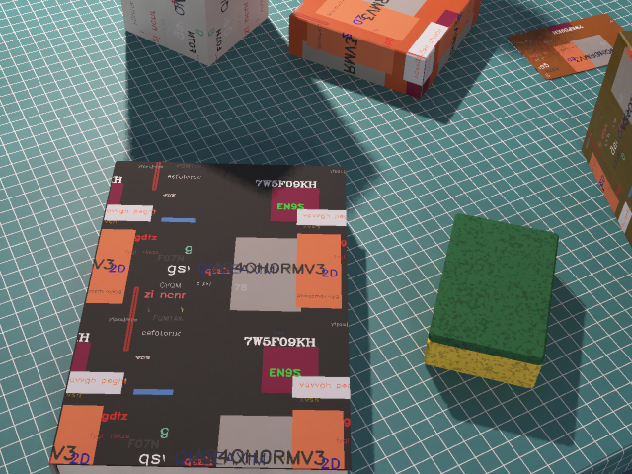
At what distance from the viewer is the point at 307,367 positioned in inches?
17.21

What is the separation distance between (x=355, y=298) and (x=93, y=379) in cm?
15.0

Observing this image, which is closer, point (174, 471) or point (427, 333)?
point (174, 471)

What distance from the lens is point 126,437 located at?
1.344ft

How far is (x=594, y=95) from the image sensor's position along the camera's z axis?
63.4 cm

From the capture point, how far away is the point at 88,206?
1.804ft

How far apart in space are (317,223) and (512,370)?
4.97 inches

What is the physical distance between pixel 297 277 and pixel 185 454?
0.111 m

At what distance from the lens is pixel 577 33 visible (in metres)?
0.680

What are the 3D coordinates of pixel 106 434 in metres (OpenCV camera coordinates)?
(-0.092, 0.086, 0.411)

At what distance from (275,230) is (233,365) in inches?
3.47

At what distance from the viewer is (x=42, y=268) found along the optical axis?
517 millimetres

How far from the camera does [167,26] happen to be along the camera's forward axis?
2.098 ft

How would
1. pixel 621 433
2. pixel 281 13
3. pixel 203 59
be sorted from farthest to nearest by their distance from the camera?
pixel 281 13 > pixel 203 59 > pixel 621 433

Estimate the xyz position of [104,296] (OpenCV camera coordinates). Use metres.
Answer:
(-0.105, 0.030, 0.462)

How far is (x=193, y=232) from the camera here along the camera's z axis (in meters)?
0.493

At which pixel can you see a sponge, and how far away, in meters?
(494,301), 0.476 meters

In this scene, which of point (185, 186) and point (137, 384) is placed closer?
point (137, 384)
